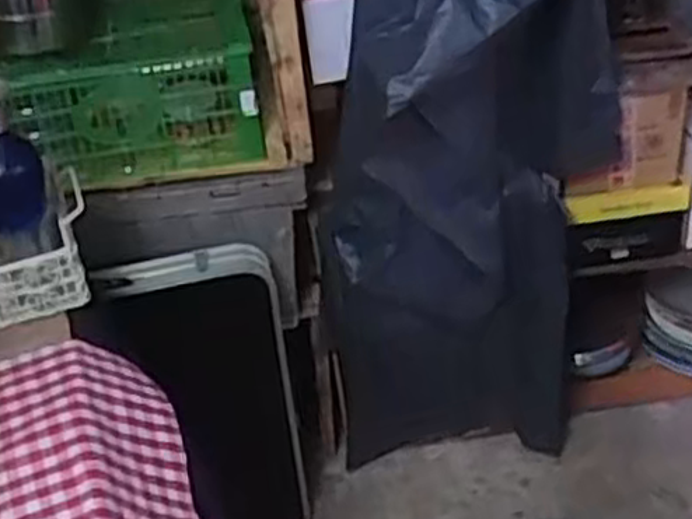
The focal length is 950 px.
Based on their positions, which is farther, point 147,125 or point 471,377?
point 471,377

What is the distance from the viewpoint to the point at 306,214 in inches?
57.67

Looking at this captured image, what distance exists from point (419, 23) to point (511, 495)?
902mm

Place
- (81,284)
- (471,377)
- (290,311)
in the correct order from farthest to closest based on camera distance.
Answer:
(471,377) > (290,311) > (81,284)

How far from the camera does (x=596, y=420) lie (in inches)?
72.01

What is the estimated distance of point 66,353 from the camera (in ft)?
3.31

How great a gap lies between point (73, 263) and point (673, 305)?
121.9 cm

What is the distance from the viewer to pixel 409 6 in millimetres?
1228

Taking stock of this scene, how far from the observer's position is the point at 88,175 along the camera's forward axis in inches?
53.90

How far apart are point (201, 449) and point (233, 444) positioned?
0.185ft

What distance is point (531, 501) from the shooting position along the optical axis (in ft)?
5.59

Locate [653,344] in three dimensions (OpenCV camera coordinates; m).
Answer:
(0.601, 0.167, 1.845)

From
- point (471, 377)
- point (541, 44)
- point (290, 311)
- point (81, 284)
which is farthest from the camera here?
point (471, 377)

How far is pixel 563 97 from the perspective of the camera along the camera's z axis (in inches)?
55.59

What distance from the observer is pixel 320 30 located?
131.9 centimetres

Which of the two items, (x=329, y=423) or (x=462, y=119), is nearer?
(x=462, y=119)

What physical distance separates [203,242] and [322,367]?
14.59 inches

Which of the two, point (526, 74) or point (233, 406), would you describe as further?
point (233, 406)

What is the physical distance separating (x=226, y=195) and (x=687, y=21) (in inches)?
31.88

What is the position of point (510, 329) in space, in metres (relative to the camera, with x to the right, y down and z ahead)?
(0.293, 0.124, 1.684)

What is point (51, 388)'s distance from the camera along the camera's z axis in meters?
0.97

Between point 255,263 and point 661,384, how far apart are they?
2.956 feet

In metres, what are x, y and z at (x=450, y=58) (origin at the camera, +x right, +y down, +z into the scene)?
(0.135, -0.262, 1.217)
